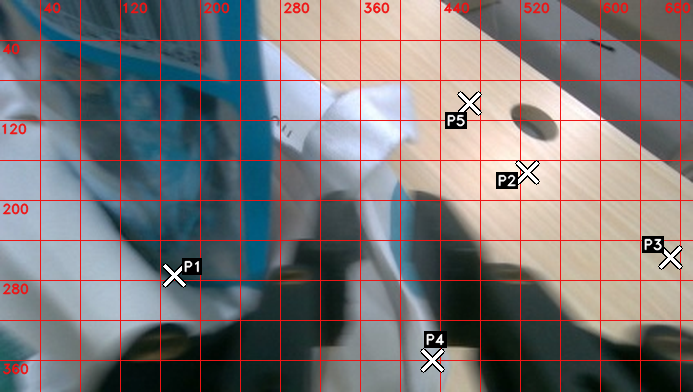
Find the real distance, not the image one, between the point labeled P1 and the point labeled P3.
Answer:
~38.0cm
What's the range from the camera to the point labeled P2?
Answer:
~31.3cm
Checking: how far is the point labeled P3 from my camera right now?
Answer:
~29.4cm
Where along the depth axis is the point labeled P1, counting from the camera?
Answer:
~19.9cm
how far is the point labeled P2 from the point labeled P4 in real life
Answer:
~19.6cm
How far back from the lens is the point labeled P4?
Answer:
~19.7cm
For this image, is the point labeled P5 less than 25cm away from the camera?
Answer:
No
